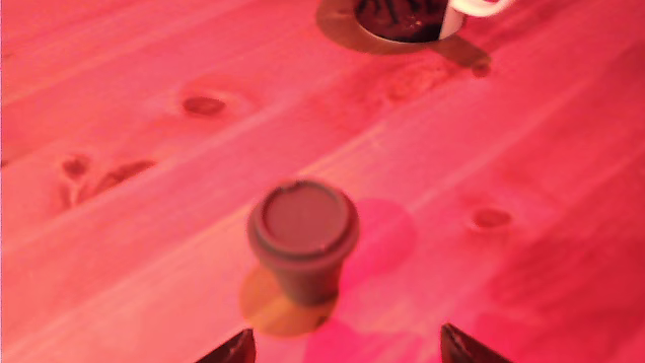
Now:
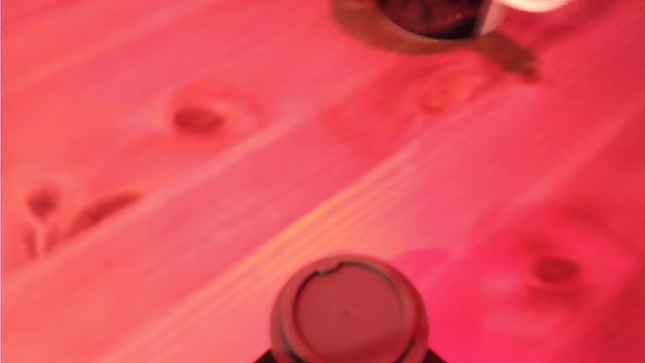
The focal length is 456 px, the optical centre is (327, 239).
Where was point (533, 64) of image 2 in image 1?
[484, 61]
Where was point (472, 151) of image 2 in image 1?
[429, 129]
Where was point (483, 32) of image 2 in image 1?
[442, 36]
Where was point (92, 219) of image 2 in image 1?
[116, 180]
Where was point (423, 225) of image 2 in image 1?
[387, 184]
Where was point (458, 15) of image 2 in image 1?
[419, 22]
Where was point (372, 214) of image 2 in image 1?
[346, 176]
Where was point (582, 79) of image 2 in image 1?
[525, 73]
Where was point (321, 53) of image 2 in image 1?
[308, 53]
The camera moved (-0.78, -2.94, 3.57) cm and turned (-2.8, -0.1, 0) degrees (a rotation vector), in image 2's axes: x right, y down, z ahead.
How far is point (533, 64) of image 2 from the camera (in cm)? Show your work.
Match in image 1: (484, 61)
Lens distortion: small
Corrected for the turn = (484, 61) rotated by (2.8, 0.1, 0) degrees = (488, 35)
Parallax in x = 488 - 533 = -45 px
Pixels from centre = 488 - 327 = 161 px
Depth = (focal length · move right - pixels from centre · move ahead) / parallax = (456 · (-0.78) - 161 · 3.57) / (-45) = (-355.68 - 574.77) / (-45) = -930.45 / (-45) = 20.7 cm
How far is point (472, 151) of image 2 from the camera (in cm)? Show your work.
Match in image 1: (429, 129)
Lens distortion: small
Corrected for the turn = (429, 129) rotated by (2.8, 0.1, 0) degrees = (431, 105)
Parallax in y = 105 - 151 = -46 px
Pixels from centre = 105 - 239 = -134 px
Depth = (focal length · move down - pixels from centre · move ahead) / parallax = (456 · (-2.94) - (-134) · 3.57) / (-46) = (-1340.64 - (-478.38)) / (-46) = -862.26 / (-46) = 18.7 cm
